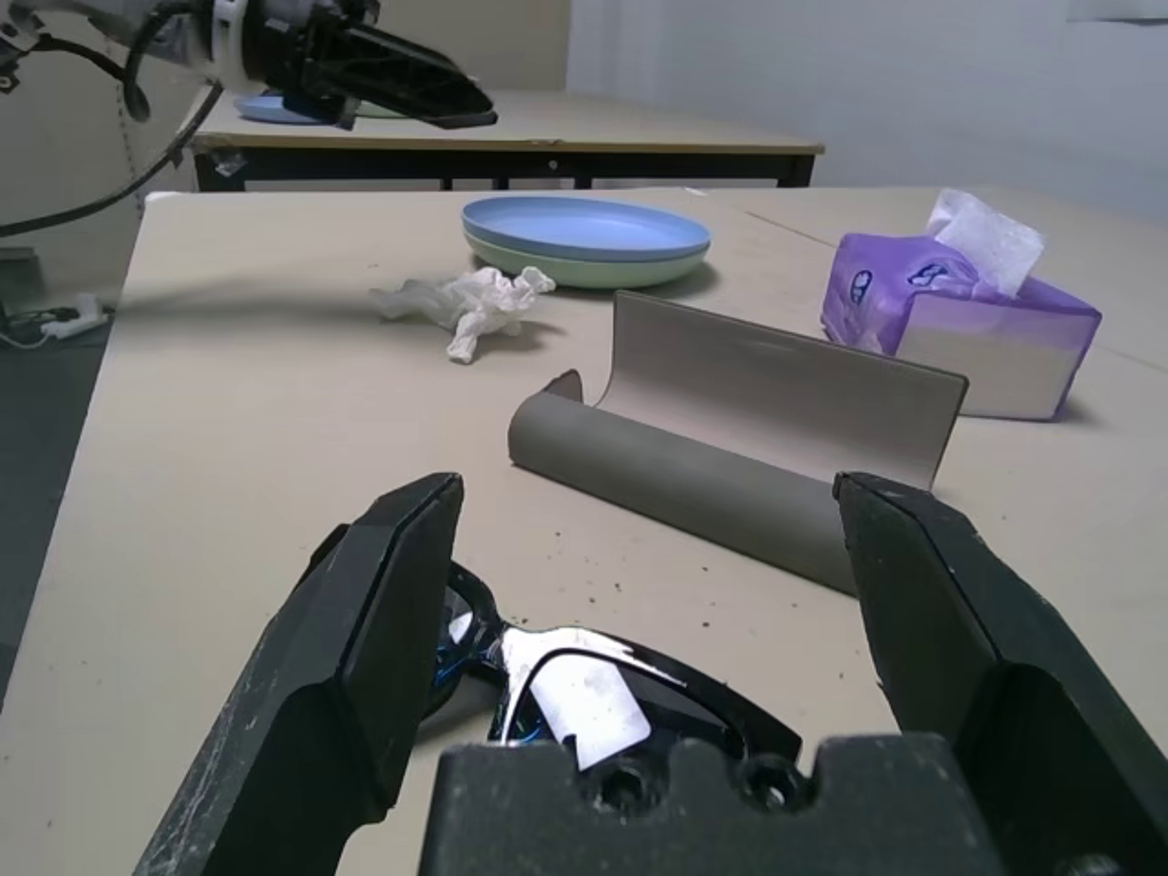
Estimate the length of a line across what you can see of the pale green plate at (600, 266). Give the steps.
True size ≈ 14.5 cm
Edge pixels: (481, 258), (686, 272)
Size in the image = √((686 - 481)² + (272 - 258)²) = 205 px
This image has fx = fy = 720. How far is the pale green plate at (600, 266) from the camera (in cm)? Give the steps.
Depth = focal length × true size / size in the image = 720 × 14.5 / 205 = 50.9 cm
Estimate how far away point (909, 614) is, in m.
0.098
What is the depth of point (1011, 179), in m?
1.591
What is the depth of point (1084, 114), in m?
1.443
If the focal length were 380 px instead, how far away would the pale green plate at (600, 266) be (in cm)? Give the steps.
Depth = focal length × true size / size in the image = 380 × 14.5 / 205 = 26.9 cm
